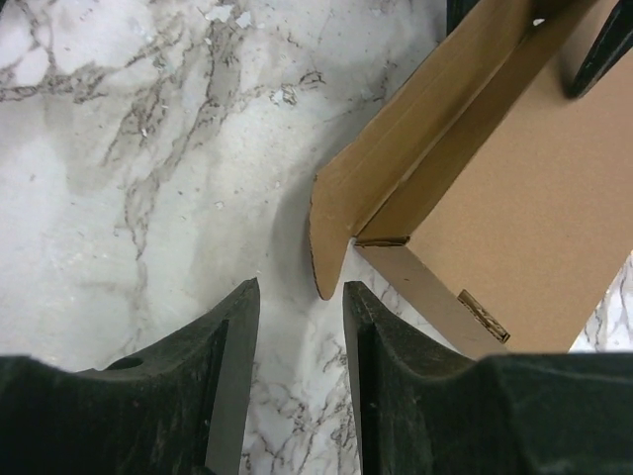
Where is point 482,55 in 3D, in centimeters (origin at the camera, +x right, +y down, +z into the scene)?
(8.4, -9.5, 19.9)

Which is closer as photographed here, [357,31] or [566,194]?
[566,194]

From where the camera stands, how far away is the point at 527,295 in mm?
160

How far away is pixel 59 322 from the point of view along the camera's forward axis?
156 millimetres

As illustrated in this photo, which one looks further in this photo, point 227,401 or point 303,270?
point 303,270

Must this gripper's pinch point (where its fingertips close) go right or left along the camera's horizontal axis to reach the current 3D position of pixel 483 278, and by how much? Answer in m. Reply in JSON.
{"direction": "right", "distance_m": 0.072}

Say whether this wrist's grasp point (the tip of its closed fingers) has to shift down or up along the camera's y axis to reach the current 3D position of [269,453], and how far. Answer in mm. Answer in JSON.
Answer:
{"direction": "down", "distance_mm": 82}

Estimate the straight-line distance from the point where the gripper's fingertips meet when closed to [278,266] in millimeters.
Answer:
37

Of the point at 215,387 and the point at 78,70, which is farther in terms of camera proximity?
the point at 78,70

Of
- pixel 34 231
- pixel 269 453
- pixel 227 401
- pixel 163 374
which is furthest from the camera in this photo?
pixel 269 453

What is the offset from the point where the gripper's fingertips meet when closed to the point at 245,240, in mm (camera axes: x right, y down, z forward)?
(-27, -18, 30)

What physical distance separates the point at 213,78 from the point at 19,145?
0.083 meters

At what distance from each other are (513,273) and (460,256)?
0.089 feet

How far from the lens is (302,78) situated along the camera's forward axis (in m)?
0.188

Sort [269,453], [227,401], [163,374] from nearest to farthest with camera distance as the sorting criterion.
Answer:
[163,374], [227,401], [269,453]

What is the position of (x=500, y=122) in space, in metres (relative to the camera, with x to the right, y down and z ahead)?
(0.074, -0.048, 0.158)

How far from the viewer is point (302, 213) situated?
0.613ft

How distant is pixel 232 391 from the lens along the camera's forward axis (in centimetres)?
9.8

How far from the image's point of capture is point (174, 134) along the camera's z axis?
17.1 cm

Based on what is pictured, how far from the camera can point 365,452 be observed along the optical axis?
0.093 metres

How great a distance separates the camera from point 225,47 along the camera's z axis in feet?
0.582

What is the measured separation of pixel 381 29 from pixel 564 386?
0.208 metres

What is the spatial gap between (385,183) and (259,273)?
0.074 meters

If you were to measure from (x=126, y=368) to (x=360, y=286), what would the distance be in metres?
0.083

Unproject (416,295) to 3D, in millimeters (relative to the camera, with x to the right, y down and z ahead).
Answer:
(46, 26, 182)

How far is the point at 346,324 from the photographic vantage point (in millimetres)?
144
